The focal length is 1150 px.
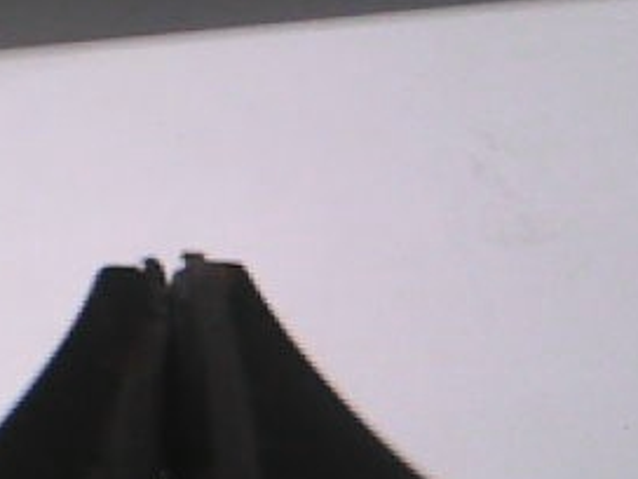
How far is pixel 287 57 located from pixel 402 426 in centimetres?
11.4

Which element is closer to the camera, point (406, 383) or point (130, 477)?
point (130, 477)

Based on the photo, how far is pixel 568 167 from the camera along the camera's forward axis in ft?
1.182

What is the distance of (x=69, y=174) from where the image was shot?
1.109ft

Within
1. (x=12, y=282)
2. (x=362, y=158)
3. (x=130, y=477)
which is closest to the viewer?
(x=130, y=477)

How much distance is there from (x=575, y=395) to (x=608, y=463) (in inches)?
0.74

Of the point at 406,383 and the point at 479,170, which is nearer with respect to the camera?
the point at 406,383

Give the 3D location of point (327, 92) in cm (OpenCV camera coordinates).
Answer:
(0.3, -4.5, 35.7)

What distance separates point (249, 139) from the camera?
0.349 meters

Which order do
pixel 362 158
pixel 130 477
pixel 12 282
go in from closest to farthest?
pixel 130 477
pixel 12 282
pixel 362 158

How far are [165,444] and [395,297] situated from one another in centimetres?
23.8

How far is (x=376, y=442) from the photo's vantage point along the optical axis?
88 millimetres

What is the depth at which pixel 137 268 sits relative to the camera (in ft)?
0.397

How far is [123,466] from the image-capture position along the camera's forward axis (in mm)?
83

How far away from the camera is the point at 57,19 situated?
0.351 meters

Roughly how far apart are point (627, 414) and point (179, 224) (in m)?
0.134

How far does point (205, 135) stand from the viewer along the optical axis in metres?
0.348

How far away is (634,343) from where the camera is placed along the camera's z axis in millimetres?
347

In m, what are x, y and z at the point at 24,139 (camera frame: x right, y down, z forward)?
(-0.088, -0.029, 0.339)

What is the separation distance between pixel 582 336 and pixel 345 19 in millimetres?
117

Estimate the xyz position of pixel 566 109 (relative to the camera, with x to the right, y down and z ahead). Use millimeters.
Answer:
(76, -41, 366)

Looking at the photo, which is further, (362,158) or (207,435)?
(362,158)
